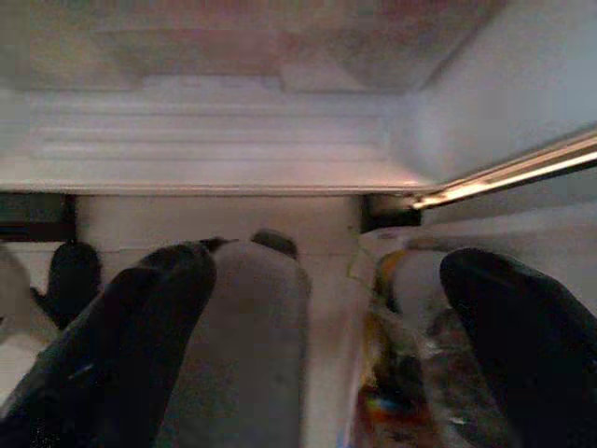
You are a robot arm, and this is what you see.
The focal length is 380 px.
As for pixel (380, 416) and pixel (350, 201), the farther away is pixel (350, 201).
Of pixel (116, 100) and pixel (556, 340), the lower depth value goes to pixel (556, 340).
The distance from the camera to pixel (487, 362) is 8.3 cm.
Pixel (418, 48) sits deeper in the scene than pixel (532, 297), by 29.6 cm.
From pixel (116, 100) to pixel (418, 48) it is 36.9 cm.
Straight-line distance, pixel (556, 340) to pixel (487, 362): 2.1 cm.
